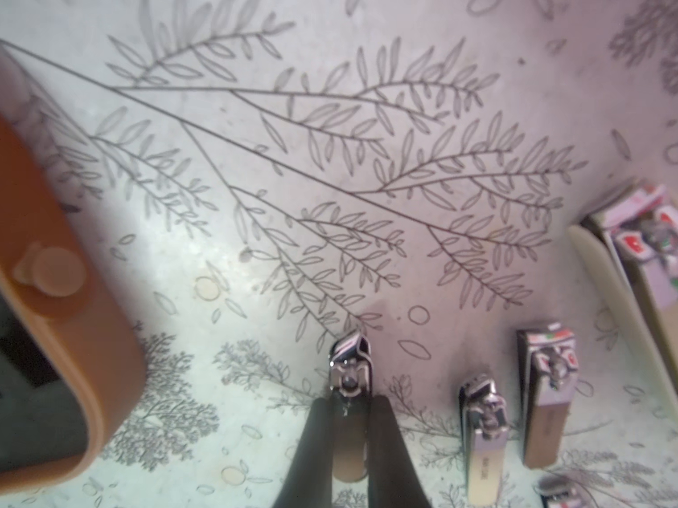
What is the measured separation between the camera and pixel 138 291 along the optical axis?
91 mm

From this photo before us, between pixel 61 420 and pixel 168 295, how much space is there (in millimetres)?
45

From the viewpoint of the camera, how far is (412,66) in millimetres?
68

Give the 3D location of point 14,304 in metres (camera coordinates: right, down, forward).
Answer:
(-0.073, 0.011, 0.070)

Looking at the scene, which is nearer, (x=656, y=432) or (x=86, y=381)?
(x=86, y=381)

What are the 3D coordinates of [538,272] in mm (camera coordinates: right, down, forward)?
(57, 5, 83)

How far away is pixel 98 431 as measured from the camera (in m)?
0.08

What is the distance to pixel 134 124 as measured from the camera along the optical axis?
0.247 ft

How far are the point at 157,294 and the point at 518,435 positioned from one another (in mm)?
126

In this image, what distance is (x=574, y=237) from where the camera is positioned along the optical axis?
3.07 inches

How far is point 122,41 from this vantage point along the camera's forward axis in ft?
0.23

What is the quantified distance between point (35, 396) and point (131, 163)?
68 mm

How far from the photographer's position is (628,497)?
110 millimetres

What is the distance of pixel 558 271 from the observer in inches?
3.26

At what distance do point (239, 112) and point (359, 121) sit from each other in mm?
29

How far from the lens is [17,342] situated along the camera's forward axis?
8.4 centimetres

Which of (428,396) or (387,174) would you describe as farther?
(428,396)

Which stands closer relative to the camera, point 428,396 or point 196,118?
point 196,118

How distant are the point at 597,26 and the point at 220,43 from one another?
0.09 m

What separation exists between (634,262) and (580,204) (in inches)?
0.70

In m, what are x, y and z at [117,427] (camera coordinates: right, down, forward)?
(-0.064, 0.047, 0.090)
